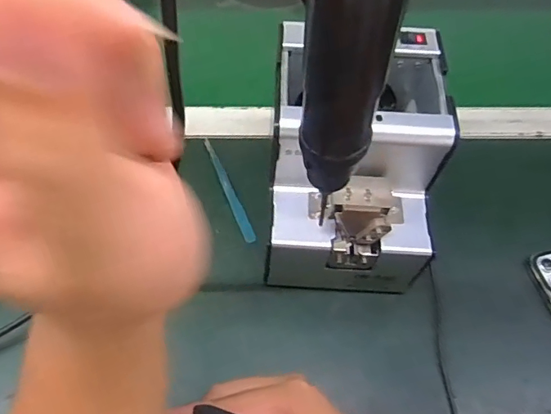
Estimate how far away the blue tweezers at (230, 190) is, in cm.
47.4
